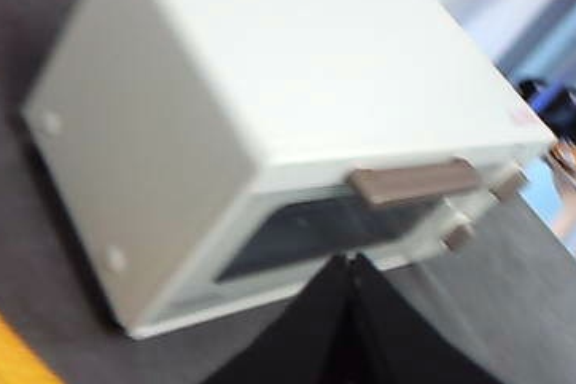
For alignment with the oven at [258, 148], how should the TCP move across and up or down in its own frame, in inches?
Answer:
left 1.9 inches; down 2.9 inches
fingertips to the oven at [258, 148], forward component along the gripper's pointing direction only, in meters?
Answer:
0.255 meters
